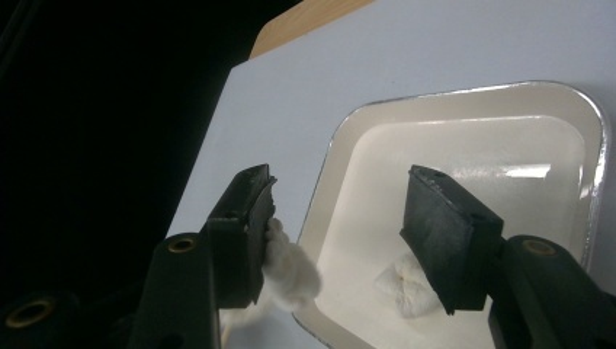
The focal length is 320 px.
camera-to-tray floor at (471, 153) distance:
6.7 inches
distance from camera to the point at (467, 252):
2.8 inches
the point at (246, 290) camera distance:
3.1 inches
the point at (366, 166) distance to camera:
8.7 inches
